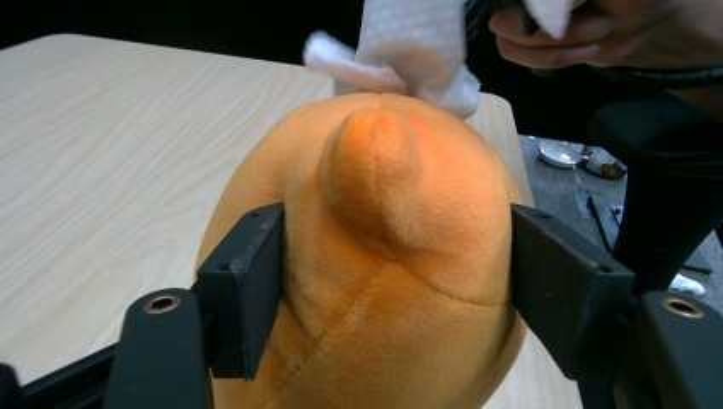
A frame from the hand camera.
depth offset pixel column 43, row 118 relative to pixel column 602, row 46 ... 4.8 in.
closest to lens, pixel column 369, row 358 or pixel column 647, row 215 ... Pixel column 369, row 358.
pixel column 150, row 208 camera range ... 9.7 in.
